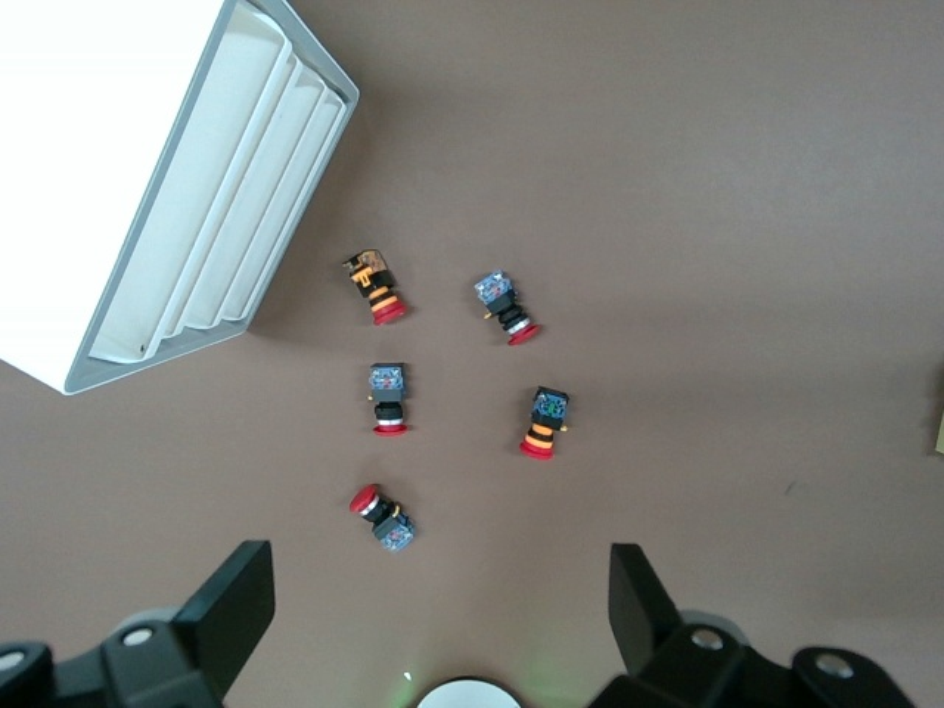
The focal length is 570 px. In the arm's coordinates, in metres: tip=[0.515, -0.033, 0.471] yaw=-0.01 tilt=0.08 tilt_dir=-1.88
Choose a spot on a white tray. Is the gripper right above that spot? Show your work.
White tray: pixel (207, 207)
Going straight down, the gripper lands at: (477, 346)
Offset right in the picture ≈ -0.183 m
Offset up in the picture ≈ 0.134 m
Picture right, in the arm's axes = (cos(yaw), sin(yaw)) = (cos(-0.01), sin(-0.01)) = (1.000, -0.010)
Picture up, in the arm's axes = (-sin(yaw), cos(yaw)) = (0.010, 1.000)
Move = offset right * picture right + offset up * picture up = -0.183 * (1.000, -0.010) + 0.134 * (0.010, 1.000) = (-0.182, 0.136) m
New position = tip + move = (0.515, -0.033) + (-0.182, 0.136) = (0.333, 0.103) m
Distance to move = sqrt((-0.182)^2 + 0.136^2) = 0.227 m
Lined up (within 0.02 m)? 0.227 >= 0.02, so no
